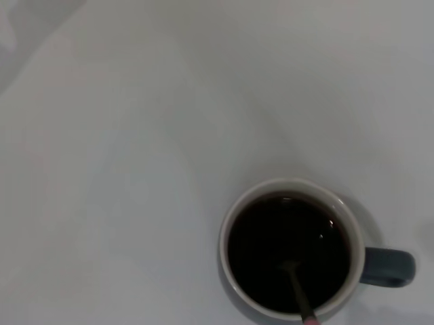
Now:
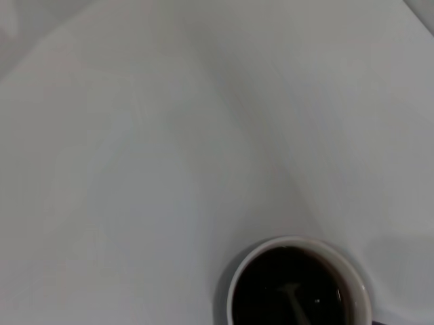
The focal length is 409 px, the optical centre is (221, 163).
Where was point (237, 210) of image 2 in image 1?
[234, 174]
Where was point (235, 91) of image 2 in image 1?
[219, 62]
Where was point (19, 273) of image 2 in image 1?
[36, 260]
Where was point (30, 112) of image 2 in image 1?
[29, 112]
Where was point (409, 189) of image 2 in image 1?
[404, 128]
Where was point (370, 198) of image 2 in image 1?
[365, 143]
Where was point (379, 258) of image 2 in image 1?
[381, 200]
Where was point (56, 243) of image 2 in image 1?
[67, 228]
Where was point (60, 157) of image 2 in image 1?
[61, 149]
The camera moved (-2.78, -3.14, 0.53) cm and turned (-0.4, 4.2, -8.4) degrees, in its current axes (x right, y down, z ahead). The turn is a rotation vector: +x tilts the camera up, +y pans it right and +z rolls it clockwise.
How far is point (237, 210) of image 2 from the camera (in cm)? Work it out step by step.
Same point in image 1: (234, 174)
Lens distortion: small
Corrected for the turn = (234, 174) rotated by (0.4, -4.2, 8.4) degrees = (203, 171)
Parallax in y = 171 − 210 = -39 px
Pixels from centre = 171 − 163 = 8 px
Depth = (focal length × move down − pixels from centre × move ahead) / parallax = (409 × (-3.14) − 8 × 0.53) / (-39) = (-1284.26 − 4.24) / (-39) = -1288.5 / (-39) = 33.0 cm
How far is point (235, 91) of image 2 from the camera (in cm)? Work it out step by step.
Same point in image 1: (219, 62)
Lens distortion: small
Corrected for the turn = (219, 62) rotated by (0.4, -4.2, 8.4) degrees = (204, 57)
Parallax in y = 57 − 91 = -34 px
Pixels from centre = 57 − 163 = -106 px
Depth = (focal length × move down − pixels from centre × move ahead) / parallax = (409 × (-3.14) − (-106) × 0.53) / (-34) = (-1284.26 − (-56.18)) / (-34) = -1228.08 / (-34) = 36.1 cm
